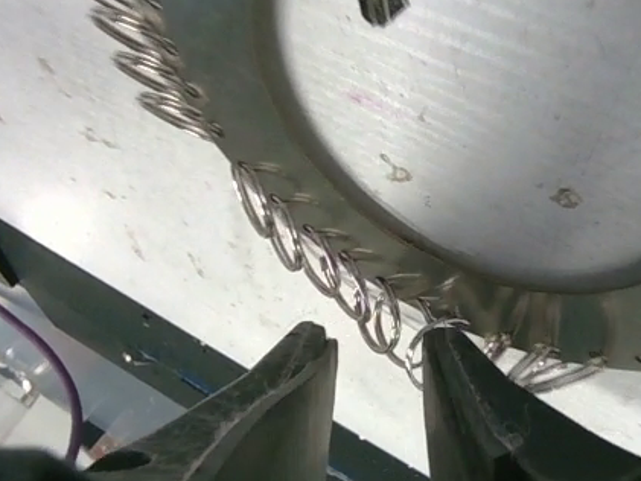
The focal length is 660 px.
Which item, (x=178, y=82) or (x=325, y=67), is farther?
(x=178, y=82)

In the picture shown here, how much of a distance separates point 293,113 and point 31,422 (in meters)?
0.821

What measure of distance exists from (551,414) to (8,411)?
867 millimetres

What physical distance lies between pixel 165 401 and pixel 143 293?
0.565ft

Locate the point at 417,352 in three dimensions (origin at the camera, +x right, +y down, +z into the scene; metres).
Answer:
(0.030, 0.034, 0.197)

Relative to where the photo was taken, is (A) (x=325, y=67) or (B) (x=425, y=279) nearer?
(A) (x=325, y=67)

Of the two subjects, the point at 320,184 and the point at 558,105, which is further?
the point at 320,184

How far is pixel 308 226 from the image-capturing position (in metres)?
0.172

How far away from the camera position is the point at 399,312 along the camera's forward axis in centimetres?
18.4

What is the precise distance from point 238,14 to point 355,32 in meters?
0.023

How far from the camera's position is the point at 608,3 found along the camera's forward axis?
8.7 cm

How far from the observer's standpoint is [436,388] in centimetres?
11.1

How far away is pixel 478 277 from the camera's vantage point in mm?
152

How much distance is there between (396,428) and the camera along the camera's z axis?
256 millimetres

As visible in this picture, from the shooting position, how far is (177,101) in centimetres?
16.2

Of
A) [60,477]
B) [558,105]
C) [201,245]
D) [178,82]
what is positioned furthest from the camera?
[201,245]

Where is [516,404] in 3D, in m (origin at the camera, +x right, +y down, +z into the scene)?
(0.027, 0.023, 0.089)

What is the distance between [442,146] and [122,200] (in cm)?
14.7

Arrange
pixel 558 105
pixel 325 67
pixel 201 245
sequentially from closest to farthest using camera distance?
1. pixel 558 105
2. pixel 325 67
3. pixel 201 245

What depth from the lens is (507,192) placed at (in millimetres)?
125

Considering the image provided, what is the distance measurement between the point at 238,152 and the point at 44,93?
0.086 metres

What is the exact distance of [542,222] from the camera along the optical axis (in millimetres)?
126

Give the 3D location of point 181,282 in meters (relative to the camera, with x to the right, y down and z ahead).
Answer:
(-0.054, 0.017, 0.271)
